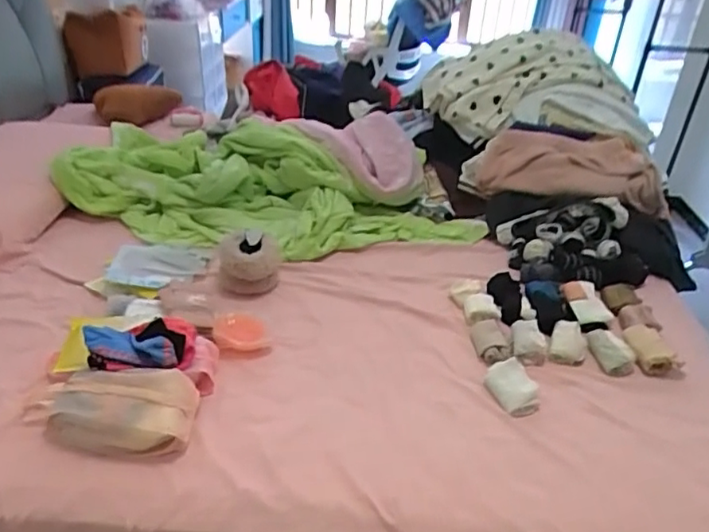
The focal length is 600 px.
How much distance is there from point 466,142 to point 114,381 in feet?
3.741

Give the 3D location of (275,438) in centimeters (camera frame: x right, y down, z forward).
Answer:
(-13.6, 29.7, 102.8)

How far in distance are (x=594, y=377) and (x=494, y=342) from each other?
0.202m

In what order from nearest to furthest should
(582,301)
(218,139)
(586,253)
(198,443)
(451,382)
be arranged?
(198,443)
(451,382)
(582,301)
(586,253)
(218,139)

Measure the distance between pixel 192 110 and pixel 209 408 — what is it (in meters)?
1.813

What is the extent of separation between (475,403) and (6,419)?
818 millimetres

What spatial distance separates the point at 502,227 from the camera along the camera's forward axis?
63.18 inches

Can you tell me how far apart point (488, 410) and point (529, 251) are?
535mm

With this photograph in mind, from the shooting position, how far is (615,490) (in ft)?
3.155

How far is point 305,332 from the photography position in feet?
4.205

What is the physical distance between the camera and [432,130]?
5.973 ft

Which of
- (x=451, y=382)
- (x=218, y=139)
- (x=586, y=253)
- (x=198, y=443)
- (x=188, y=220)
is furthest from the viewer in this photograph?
(x=218, y=139)

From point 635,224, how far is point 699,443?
62.0cm

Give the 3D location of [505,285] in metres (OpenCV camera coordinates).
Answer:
(0.353, 0.046, 1.393)

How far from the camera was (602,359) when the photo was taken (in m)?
1.196

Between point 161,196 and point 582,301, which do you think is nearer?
point 582,301

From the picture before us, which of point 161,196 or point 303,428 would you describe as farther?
point 161,196

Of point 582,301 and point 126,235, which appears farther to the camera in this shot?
point 126,235

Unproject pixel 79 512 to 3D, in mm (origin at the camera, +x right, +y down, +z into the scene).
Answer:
(-413, 370, 896)

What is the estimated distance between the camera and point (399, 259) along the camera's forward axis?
1562mm

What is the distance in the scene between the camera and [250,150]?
1788 millimetres

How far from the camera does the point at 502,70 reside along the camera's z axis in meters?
1.672

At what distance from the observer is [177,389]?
3.341ft
